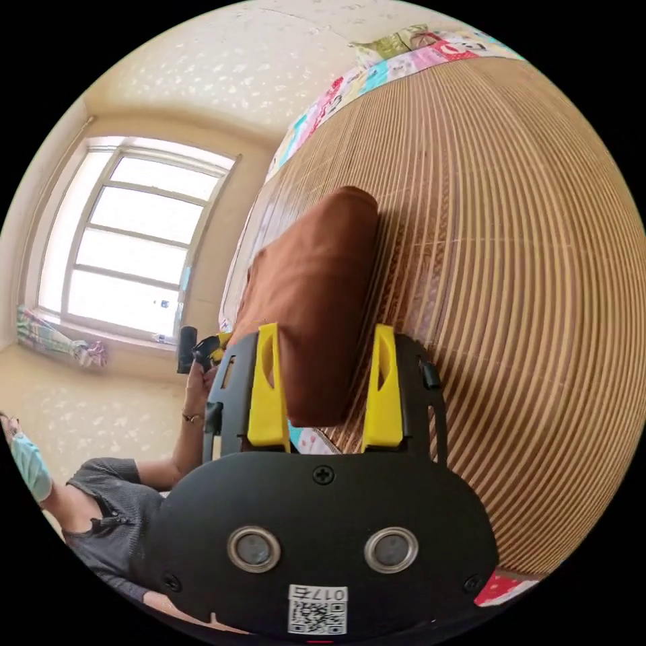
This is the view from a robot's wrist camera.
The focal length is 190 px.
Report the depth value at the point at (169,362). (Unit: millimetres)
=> 1436 millimetres.
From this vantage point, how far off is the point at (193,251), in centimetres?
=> 140.0 centimetres.
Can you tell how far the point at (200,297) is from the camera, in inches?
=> 58.8 inches.
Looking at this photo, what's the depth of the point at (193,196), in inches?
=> 53.8 inches.
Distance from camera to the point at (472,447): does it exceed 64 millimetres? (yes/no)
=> Yes.
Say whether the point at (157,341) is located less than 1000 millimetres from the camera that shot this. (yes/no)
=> No.
